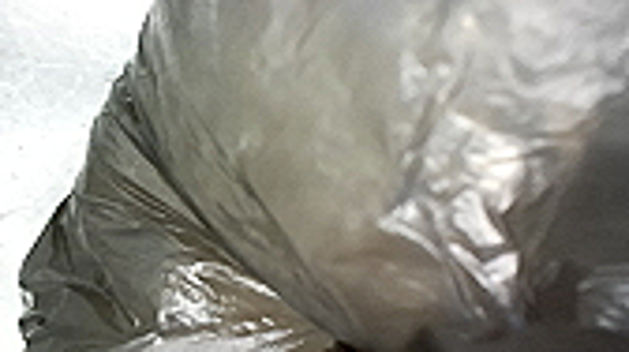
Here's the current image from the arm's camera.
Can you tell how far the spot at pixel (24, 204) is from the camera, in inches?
19.0
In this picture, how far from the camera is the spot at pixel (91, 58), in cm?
50.5
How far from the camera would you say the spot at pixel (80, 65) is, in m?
0.498
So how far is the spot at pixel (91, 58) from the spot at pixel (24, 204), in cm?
23.2
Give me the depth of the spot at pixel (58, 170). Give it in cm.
49.5
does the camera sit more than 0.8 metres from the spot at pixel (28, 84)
no
